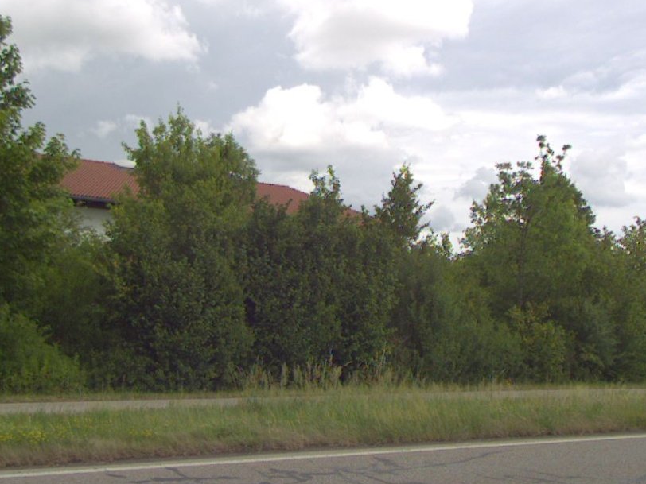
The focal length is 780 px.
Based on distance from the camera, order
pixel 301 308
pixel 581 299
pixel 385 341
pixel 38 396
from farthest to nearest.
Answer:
pixel 581 299
pixel 385 341
pixel 301 308
pixel 38 396

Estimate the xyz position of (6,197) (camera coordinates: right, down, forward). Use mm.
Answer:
(-6567, -897, 15928)

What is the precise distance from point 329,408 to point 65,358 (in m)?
7.73

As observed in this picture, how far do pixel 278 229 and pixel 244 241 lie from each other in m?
0.93

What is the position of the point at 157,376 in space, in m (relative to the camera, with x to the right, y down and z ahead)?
(-3.52, 2.73, 16.26)

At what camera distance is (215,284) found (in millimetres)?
17255

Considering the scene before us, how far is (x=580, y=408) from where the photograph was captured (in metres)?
12.9

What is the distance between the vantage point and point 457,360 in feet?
69.8

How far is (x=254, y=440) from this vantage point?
358 inches

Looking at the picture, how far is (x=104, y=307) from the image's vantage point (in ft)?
55.0

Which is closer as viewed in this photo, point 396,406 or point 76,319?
point 396,406

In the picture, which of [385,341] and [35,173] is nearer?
[35,173]

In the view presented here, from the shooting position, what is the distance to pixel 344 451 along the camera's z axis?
8855 millimetres

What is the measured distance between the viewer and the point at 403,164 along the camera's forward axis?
81.0ft

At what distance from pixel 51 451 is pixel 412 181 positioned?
678 inches

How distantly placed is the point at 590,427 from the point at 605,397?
9.90 feet

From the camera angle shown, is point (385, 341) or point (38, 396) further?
point (385, 341)

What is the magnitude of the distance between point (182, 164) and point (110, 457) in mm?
12588

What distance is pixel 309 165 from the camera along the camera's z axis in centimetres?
2477

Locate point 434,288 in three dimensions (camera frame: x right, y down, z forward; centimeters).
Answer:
(290, 121, 2089)

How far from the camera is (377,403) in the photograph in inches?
430

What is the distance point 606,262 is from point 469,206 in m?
4.61

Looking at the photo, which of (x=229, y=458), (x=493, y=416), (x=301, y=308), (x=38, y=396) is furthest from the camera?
(x=301, y=308)
